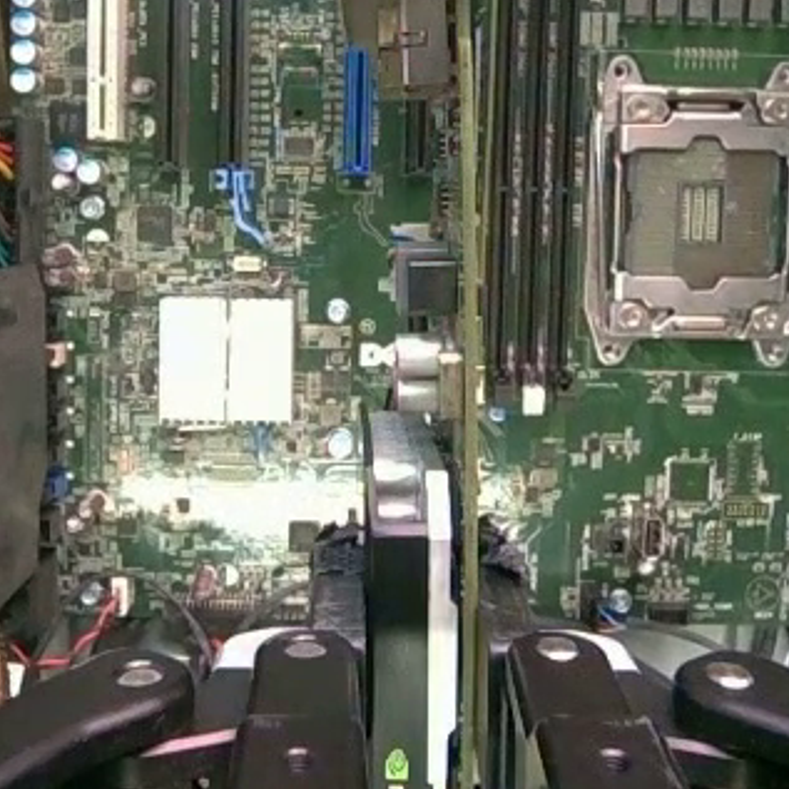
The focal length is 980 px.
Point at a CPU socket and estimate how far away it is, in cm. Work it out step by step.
Location: (703, 180)
Endpoints: (697, 338), (701, 87)
Span in pixels = √((701 − 697)² + (338 − 87)²) = 251 px
Real span ≈ 8.4 cm
Depth = focal length × real span ÷ span in pixels = 980 × 8.4 ÷ 251 = 32.8 cm
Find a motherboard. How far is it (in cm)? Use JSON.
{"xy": [725, 222], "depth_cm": 32.8}
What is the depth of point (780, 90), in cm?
32.6
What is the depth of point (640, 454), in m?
0.34
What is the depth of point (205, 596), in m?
0.33
